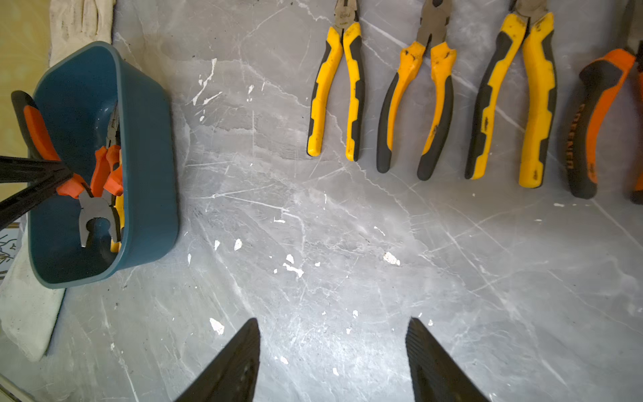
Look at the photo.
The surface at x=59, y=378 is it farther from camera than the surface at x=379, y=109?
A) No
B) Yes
B)
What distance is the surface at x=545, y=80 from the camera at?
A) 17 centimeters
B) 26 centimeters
A)
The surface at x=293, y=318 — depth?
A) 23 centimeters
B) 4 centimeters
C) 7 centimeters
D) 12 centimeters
A)
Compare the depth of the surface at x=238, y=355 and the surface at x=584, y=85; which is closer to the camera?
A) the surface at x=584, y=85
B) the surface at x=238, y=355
B)
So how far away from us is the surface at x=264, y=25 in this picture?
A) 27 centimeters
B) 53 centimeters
A)
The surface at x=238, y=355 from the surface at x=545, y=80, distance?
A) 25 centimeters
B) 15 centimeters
A)
